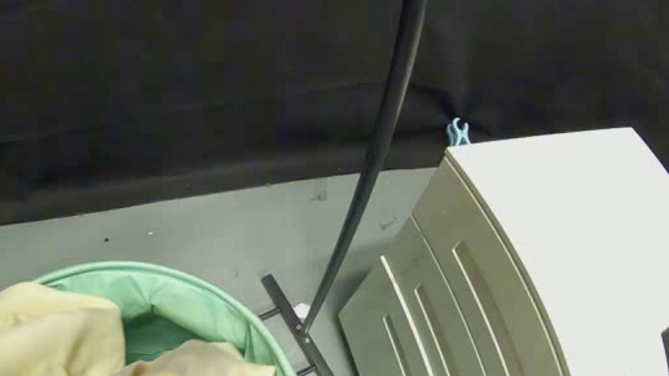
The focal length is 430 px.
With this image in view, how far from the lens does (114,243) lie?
3.164ft

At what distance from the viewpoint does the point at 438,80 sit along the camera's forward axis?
1.053 metres

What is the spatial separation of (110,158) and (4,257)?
0.472 meters

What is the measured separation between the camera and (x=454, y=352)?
554 millimetres

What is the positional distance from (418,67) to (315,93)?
0.940 ft

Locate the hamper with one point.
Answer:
[175, 304]

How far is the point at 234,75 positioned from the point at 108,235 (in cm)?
59.9

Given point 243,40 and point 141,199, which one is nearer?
point 243,40

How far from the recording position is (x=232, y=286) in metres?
0.963

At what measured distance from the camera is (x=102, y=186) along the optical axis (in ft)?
3.082

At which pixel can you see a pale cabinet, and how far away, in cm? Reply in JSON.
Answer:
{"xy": [498, 315], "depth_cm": 46.3}

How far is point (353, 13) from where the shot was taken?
0.798 m

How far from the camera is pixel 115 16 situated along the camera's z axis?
1.996ft

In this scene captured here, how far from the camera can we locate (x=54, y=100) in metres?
0.684

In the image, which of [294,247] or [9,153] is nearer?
[9,153]

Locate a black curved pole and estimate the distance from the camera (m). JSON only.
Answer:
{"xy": [401, 71], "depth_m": 0.375}

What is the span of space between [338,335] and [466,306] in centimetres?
52.0

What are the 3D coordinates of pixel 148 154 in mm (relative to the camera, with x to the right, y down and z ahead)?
(-435, -100, 911)

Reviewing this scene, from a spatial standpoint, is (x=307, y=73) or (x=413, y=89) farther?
(x=413, y=89)

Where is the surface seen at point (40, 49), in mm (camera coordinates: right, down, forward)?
(-499, -321, 586)
